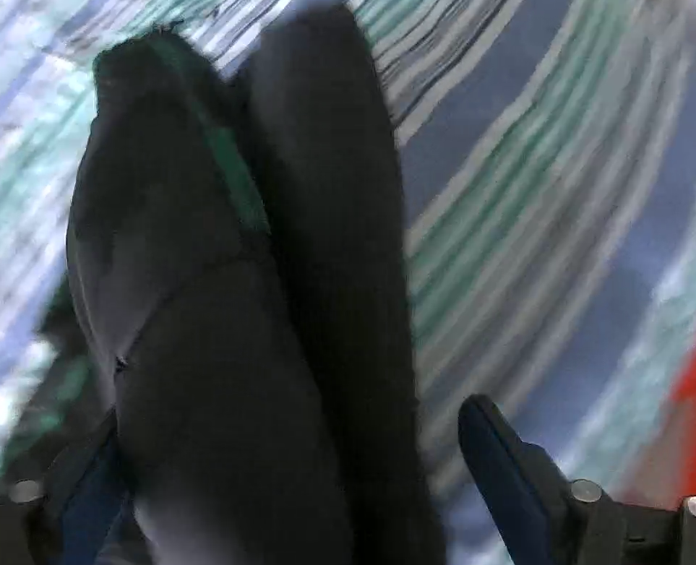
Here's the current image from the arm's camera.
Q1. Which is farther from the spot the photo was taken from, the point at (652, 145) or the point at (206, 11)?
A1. the point at (206, 11)

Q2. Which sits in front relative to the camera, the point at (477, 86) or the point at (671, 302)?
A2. the point at (671, 302)

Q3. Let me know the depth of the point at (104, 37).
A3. 0.439m

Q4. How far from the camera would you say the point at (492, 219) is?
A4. 0.340m

